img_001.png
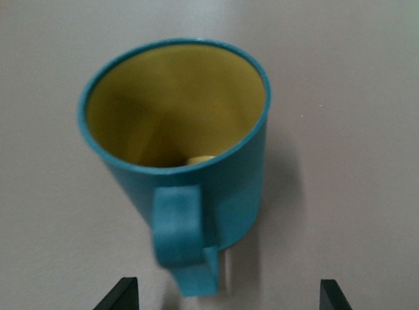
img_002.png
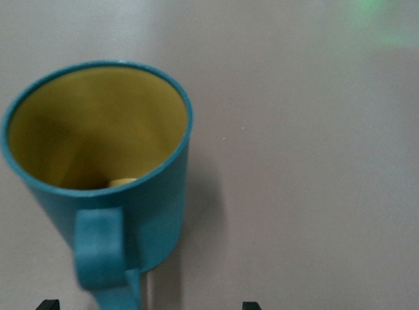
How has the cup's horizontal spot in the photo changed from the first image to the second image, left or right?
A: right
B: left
B: left
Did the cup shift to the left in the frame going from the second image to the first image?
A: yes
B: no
B: no
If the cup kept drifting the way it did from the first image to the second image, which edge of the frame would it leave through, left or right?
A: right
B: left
B: left
